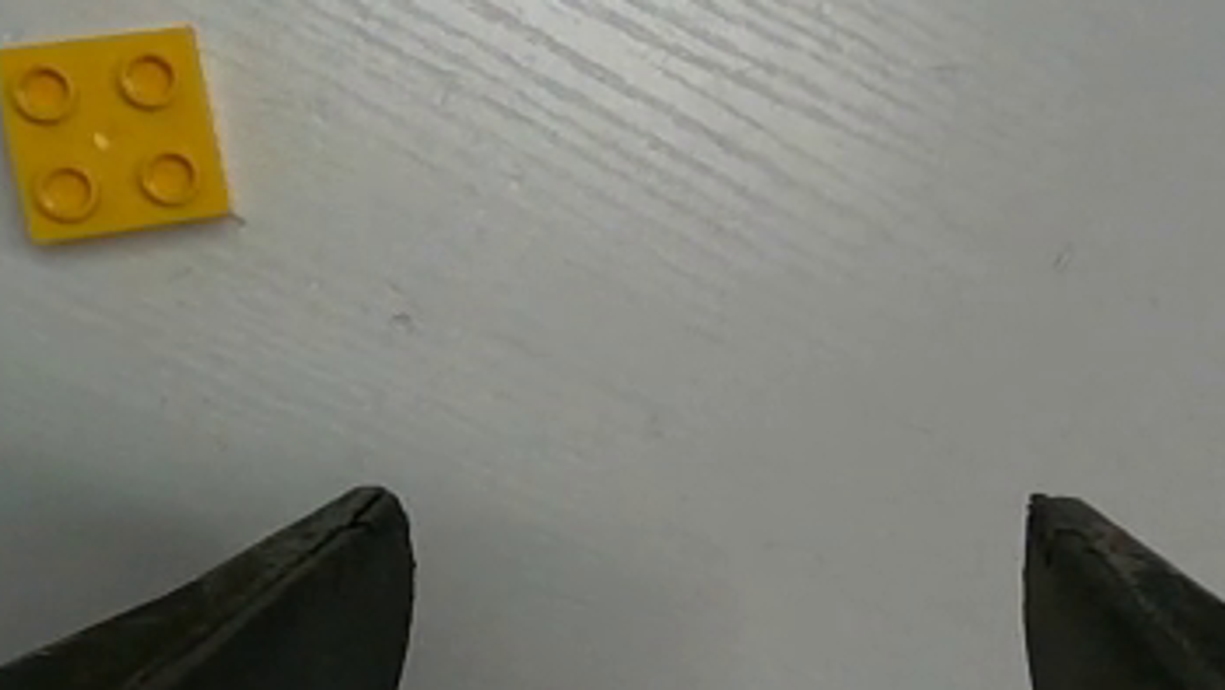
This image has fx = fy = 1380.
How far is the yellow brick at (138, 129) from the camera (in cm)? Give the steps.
Physical span ≈ 3.1 cm
Edge pixels: (9, 149), (210, 118)
Span in pixels = √((210 - 9)² + (149 - 118)²) = 203 px
Distance from the camera = focal length · physical span / span in pixels = 1380 · 3.1 / 203 = 21.1 cm
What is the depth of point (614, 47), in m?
0.267
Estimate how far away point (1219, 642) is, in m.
0.100
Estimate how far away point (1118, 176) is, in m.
0.308
